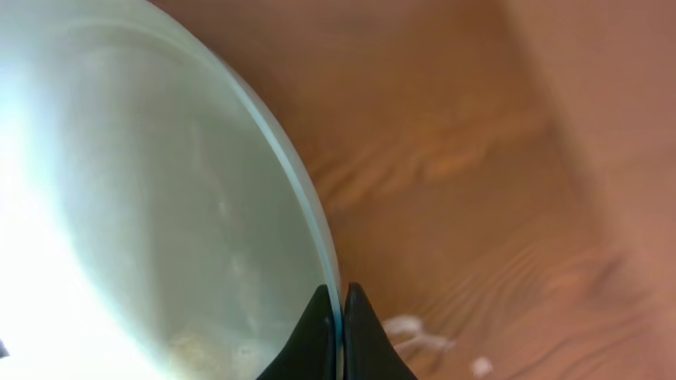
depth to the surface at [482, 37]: 499 mm
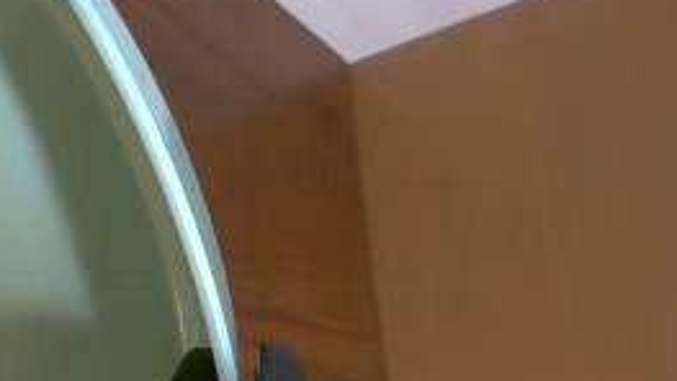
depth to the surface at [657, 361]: 667 mm
